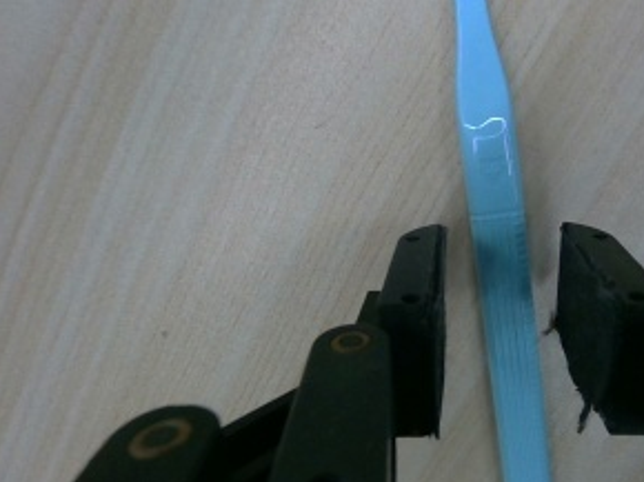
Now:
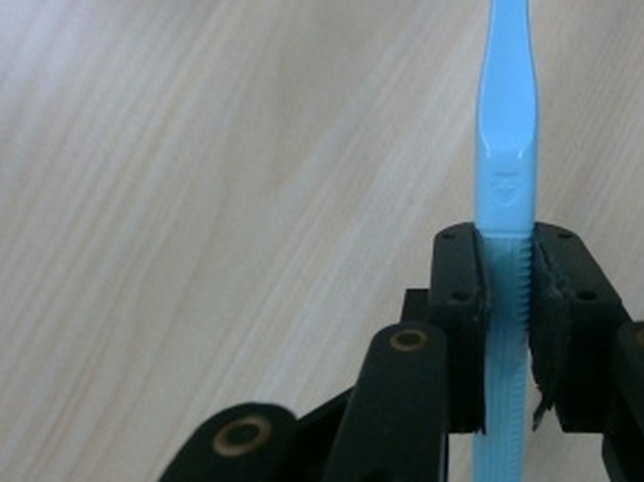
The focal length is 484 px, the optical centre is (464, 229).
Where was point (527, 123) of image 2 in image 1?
moved
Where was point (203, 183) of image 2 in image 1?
out of view
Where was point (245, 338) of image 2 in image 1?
[27, 207]
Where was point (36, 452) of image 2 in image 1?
out of view
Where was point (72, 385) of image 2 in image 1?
out of view
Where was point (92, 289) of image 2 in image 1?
out of view
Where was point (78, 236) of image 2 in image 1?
out of view
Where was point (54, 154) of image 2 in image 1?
out of view
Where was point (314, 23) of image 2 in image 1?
out of view
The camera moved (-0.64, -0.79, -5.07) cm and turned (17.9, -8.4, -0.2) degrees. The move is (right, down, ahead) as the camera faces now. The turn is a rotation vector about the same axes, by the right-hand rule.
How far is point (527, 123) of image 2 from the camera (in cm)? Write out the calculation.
Match in image 1: it moved, so can't triangulate
Estimated depth ≈ 8.2 cm
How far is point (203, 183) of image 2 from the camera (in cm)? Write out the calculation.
Match in image 1: out of view, so can't triangulate
Estimated depth ≈ 17.9 cm
